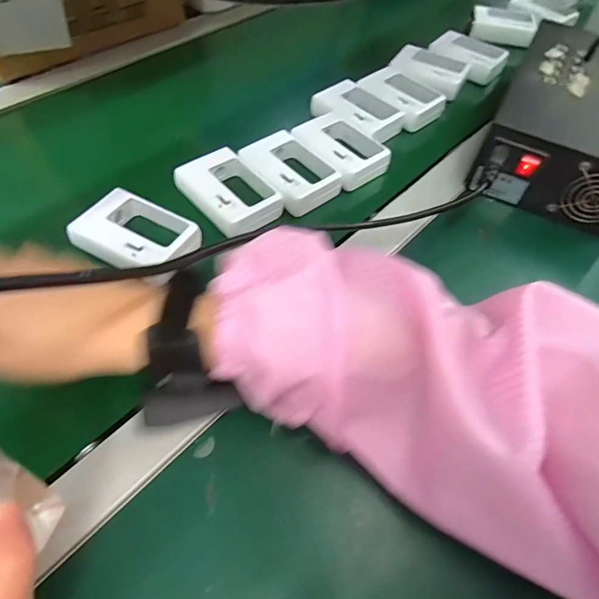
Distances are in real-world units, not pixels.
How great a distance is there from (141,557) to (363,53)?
0.85 metres

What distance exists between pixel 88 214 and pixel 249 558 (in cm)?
30.4

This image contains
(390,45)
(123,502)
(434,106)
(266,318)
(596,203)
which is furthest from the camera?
(390,45)

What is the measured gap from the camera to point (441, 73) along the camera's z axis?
0.54m

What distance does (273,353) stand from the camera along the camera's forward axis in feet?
0.78

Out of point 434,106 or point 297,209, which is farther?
point 434,106

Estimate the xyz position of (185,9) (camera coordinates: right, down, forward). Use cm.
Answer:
(-16.7, -42.6, 61.7)

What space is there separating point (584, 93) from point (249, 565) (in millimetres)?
512

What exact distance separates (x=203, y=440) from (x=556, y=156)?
385 mm

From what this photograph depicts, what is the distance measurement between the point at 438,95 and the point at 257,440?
1.508ft

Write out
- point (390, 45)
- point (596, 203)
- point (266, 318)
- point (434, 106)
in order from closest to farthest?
point (266, 318), point (596, 203), point (434, 106), point (390, 45)

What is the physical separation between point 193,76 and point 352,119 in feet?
1.27

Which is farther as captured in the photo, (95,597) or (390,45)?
(390,45)

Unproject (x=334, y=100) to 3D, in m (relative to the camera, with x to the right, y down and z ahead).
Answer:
(0.041, -0.235, 0.495)

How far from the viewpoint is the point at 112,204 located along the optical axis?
38.0 centimetres

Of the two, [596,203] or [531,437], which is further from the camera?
[596,203]

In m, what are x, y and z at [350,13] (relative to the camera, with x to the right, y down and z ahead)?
(0.090, -0.507, 0.742)

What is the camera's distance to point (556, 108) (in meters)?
0.41

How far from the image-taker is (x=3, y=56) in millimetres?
481

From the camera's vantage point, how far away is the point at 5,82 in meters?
0.51

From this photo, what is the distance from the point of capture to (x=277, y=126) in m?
0.84

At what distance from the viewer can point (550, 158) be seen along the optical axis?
382mm

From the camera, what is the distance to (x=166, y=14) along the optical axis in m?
0.59
